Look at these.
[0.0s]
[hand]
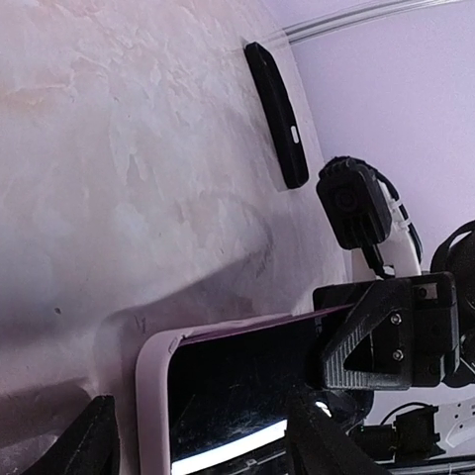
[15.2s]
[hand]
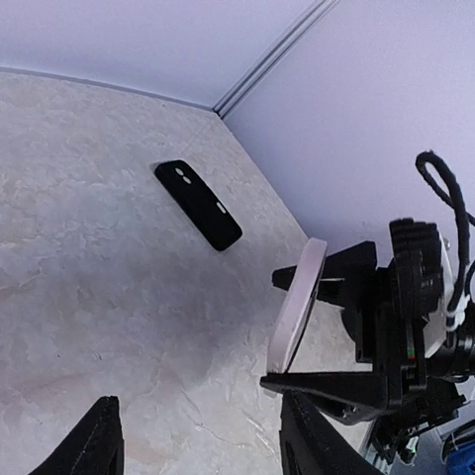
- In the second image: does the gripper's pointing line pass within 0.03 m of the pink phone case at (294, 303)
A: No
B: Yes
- A
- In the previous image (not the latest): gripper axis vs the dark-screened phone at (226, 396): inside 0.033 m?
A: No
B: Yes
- B
